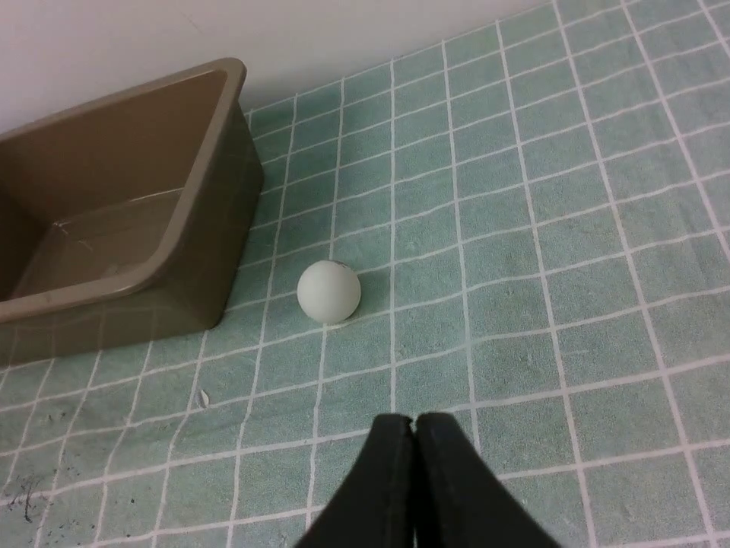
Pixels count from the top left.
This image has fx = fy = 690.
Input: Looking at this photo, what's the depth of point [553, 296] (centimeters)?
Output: about 38.3 centimeters
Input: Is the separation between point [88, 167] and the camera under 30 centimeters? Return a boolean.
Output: false
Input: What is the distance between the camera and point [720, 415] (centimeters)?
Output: about 30.4 centimeters
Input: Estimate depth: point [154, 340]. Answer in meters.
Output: about 0.515 meters
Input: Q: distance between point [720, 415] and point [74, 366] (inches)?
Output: about 17.7 inches
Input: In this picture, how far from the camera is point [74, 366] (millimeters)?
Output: about 542 millimeters
